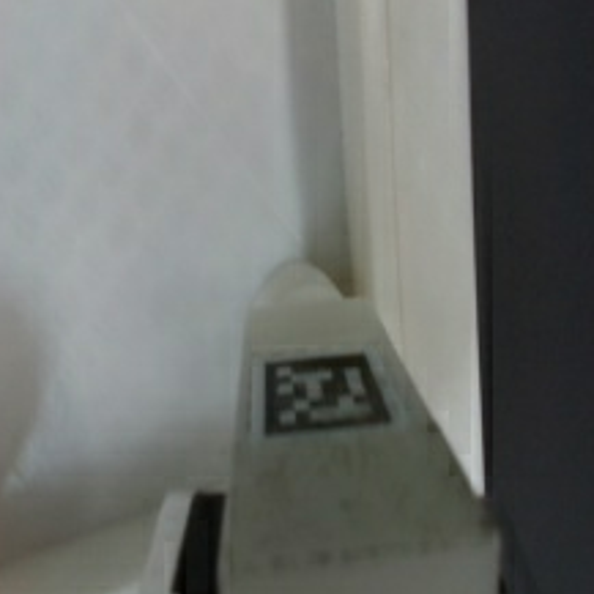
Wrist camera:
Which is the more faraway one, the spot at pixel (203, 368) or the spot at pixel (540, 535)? The spot at pixel (540, 535)
